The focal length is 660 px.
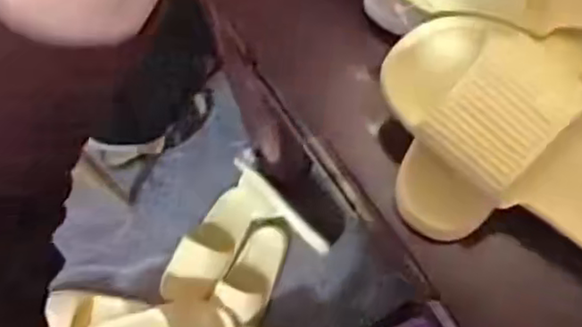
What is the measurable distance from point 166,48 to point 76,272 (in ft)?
1.555

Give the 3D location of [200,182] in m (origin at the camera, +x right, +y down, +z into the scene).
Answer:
(-0.191, 0.040, 1.419)

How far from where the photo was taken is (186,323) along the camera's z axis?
45.94 inches

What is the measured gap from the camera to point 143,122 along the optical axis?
1344 mm

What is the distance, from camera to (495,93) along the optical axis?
435 millimetres

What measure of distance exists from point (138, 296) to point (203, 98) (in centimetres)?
42.7

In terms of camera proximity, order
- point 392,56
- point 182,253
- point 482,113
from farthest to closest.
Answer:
point 182,253, point 392,56, point 482,113

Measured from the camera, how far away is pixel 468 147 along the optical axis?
1.477 ft

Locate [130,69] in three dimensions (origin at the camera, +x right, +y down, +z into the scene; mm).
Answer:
(-309, -183, 1296)

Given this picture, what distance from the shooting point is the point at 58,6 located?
20.9cm

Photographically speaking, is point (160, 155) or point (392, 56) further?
point (160, 155)

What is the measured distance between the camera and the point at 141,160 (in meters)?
1.360

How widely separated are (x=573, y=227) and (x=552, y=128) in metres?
0.090

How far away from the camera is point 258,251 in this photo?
1.291 meters

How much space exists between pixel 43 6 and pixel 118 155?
115.7cm

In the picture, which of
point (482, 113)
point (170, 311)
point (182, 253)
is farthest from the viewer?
point (182, 253)

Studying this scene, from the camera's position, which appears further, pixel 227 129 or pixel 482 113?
pixel 227 129

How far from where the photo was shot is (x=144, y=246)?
4.552 feet

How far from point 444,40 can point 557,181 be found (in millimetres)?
130

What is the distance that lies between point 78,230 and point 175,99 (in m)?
0.316

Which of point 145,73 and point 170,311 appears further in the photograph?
point 145,73

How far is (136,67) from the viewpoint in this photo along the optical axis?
4.269ft

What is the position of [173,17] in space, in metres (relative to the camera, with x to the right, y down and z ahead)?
(-0.232, -0.290, 1.320)
